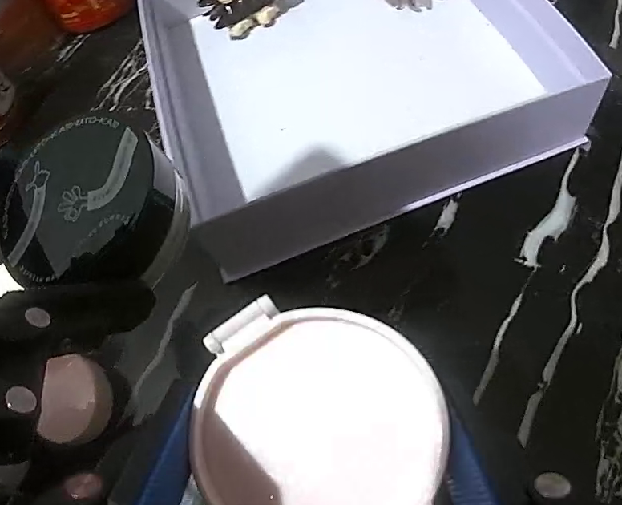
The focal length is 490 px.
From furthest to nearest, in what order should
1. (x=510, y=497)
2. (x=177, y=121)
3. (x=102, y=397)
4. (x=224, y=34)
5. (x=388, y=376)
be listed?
(x=224, y=34)
(x=177, y=121)
(x=102, y=397)
(x=388, y=376)
(x=510, y=497)

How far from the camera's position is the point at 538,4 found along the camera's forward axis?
0.788ft

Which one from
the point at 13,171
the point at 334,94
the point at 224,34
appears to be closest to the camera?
the point at 13,171

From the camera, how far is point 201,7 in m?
0.32

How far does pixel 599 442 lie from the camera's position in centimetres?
19.7

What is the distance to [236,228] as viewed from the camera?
220 mm

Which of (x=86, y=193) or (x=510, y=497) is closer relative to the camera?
(x=510, y=497)

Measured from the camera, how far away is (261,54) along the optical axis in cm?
32.0

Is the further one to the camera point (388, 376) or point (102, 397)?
point (102, 397)

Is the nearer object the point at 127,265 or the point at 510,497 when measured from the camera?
the point at 510,497

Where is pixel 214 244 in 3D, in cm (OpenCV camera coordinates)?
(-4.5, -0.4, 22.6)

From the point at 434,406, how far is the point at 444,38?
0.27 metres

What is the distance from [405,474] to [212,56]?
311 millimetres

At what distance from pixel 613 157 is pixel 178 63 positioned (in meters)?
0.30

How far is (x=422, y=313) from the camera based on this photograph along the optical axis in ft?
0.78

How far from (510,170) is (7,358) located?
253mm

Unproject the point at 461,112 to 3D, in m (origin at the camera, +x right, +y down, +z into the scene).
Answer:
(0.089, -0.083, 0.276)

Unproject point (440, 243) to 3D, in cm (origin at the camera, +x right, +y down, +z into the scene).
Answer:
(6.7, -0.5, 25.1)

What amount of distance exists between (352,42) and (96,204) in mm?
232

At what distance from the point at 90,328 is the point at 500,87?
0.27 metres

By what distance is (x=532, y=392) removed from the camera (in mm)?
214

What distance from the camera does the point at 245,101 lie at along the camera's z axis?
30.5 centimetres

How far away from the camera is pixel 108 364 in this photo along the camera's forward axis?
25.6 cm
